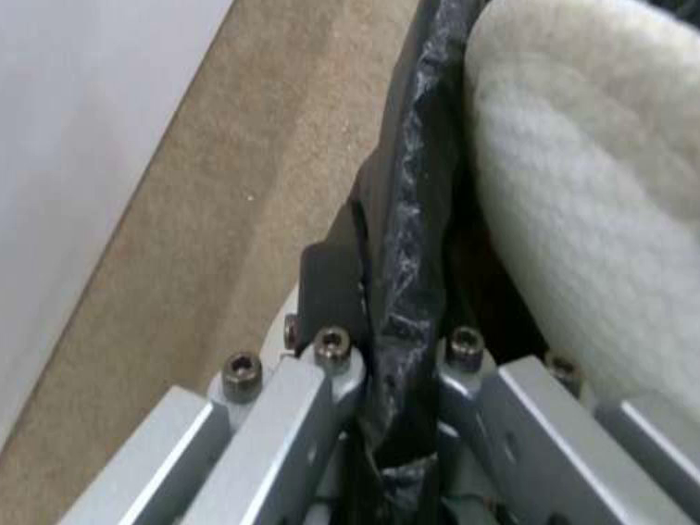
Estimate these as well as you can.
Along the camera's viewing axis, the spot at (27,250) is 362 mm out.
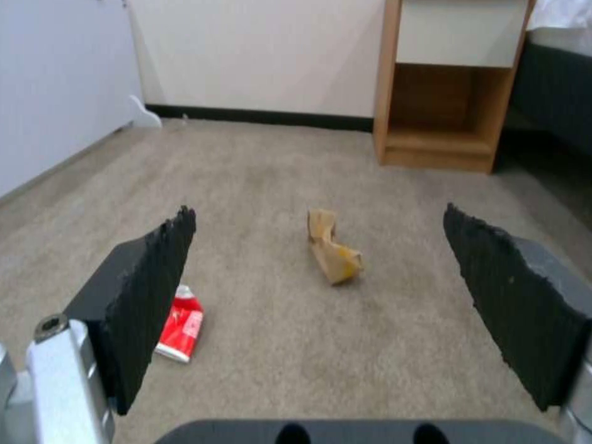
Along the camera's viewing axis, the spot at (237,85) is 1420 mm out.
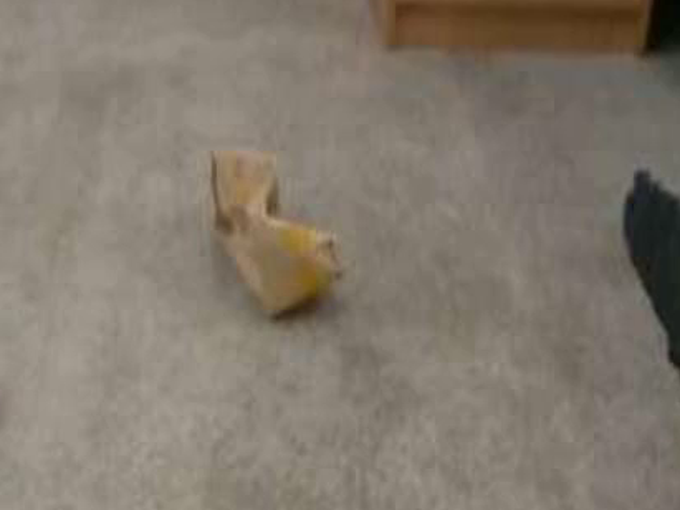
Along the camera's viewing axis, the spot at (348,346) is 747 mm out.
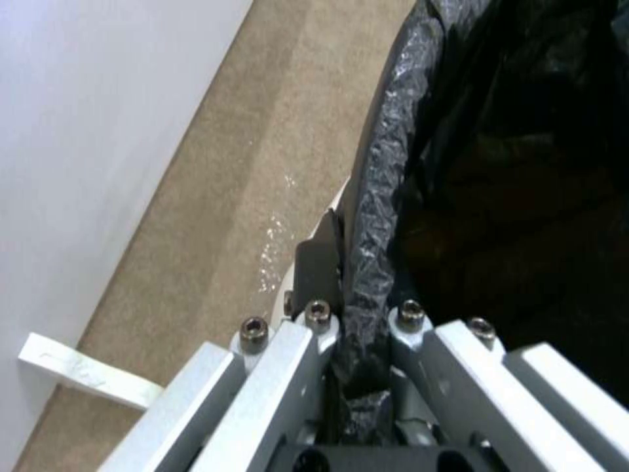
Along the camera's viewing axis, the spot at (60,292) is 391 mm out.
